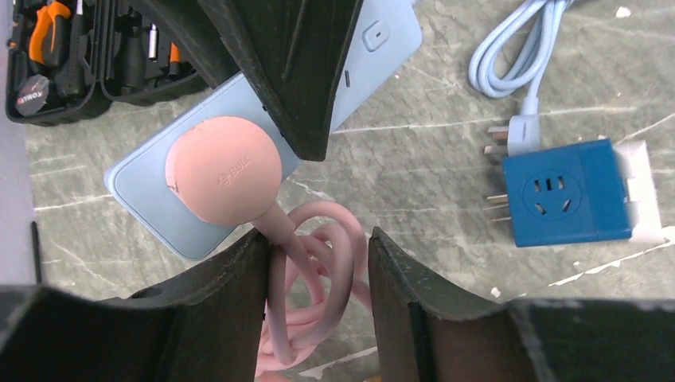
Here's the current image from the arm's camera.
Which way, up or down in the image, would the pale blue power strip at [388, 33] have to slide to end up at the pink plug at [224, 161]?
down

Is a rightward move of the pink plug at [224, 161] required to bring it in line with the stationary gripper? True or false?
true

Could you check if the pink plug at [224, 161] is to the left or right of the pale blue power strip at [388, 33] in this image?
left

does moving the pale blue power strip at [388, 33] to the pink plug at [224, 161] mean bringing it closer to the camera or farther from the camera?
closer

